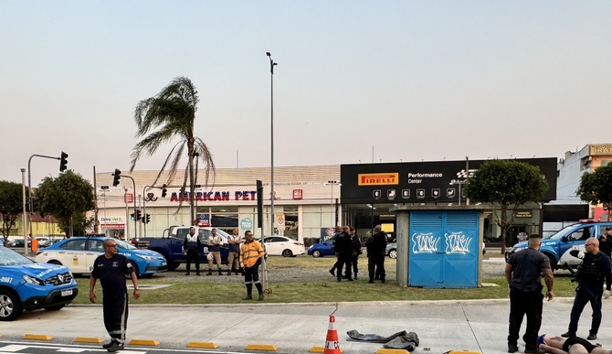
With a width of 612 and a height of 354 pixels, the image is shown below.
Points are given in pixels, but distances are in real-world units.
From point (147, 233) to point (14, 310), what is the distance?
1747 inches

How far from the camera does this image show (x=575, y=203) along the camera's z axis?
60051mm

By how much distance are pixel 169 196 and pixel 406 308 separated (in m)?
44.1

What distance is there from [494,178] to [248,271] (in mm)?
29221

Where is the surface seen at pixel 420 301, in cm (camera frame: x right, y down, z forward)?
(269, 294, 1290)

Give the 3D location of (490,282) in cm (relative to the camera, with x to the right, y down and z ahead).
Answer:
(560, 320, 1669)

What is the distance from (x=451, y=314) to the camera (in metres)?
11.5

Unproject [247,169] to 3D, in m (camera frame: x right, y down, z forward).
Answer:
(-6.12, -0.73, 57.41)

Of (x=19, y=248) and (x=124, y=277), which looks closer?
(x=124, y=277)

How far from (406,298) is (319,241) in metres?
34.6

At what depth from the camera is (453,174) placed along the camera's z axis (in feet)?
165

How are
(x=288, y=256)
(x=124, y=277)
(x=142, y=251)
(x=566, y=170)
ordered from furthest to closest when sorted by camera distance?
(x=566, y=170), (x=288, y=256), (x=142, y=251), (x=124, y=277)

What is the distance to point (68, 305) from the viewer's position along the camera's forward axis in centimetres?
1274

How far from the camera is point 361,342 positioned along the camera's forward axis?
8.83 metres

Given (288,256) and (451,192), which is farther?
(451,192)

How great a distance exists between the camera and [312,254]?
33067 mm

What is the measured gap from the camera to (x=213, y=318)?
35.9ft

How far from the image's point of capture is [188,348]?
27.8 feet

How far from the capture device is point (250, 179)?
5719 centimetres

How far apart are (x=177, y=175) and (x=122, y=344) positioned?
19243mm

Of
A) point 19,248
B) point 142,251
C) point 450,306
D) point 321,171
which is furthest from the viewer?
point 321,171

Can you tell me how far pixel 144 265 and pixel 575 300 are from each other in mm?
13533

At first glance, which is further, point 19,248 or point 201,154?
point 19,248
